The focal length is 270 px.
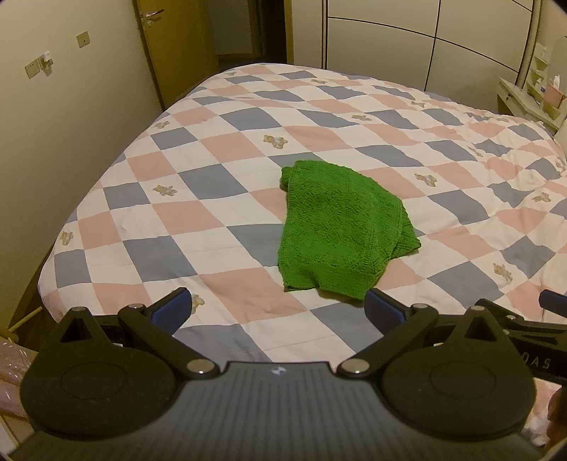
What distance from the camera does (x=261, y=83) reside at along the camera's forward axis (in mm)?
1098

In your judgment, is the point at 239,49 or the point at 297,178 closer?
the point at 297,178

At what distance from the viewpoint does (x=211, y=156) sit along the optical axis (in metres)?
0.773

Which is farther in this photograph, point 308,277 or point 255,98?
point 255,98

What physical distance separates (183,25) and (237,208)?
75.03 inches

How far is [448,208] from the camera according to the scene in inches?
25.13

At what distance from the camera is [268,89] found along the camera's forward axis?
1.054m

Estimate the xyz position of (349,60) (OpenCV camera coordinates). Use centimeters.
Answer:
(56.1, -137.2, 179.1)

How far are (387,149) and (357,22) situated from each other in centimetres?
152.1

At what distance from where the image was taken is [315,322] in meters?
0.472

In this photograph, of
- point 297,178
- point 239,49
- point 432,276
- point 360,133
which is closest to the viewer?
point 432,276

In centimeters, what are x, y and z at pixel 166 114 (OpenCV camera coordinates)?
(-47.8, -48.0, 96.3)

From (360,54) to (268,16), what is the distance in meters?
1.703

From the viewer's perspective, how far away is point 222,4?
2338mm

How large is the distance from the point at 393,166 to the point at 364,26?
159.8 centimetres

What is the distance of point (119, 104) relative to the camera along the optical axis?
4.785 feet

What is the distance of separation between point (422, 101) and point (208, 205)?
106.2cm

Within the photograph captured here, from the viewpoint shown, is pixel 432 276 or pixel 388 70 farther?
pixel 388 70

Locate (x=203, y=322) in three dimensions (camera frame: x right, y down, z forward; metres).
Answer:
(-0.145, 0.174, 0.463)

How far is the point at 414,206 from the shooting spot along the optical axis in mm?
649

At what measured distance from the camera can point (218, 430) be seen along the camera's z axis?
0.040 meters

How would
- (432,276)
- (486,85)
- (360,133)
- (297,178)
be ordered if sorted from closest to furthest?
(432,276), (297,178), (360,133), (486,85)

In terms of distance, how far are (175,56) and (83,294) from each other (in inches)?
76.46
